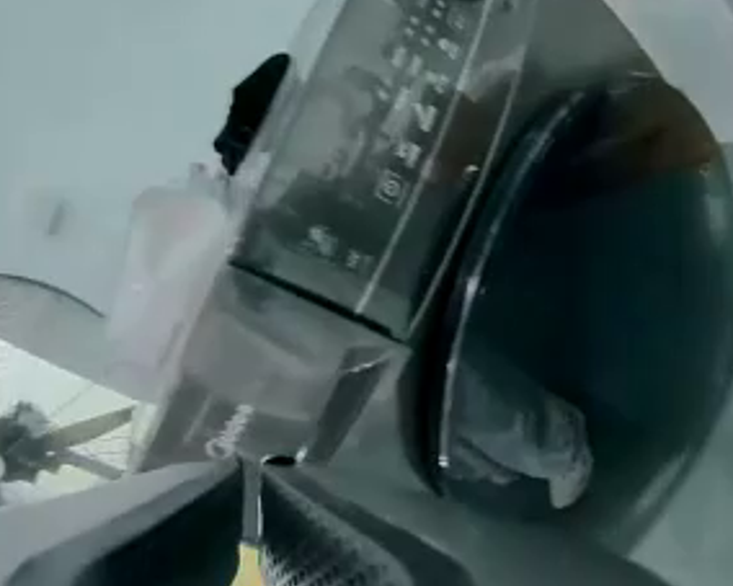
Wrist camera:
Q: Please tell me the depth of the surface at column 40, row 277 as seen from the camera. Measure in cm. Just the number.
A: 76.9
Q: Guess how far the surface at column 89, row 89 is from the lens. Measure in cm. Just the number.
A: 71.9
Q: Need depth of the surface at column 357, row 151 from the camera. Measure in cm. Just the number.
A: 23.5
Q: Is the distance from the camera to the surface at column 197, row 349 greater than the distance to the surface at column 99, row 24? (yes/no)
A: no
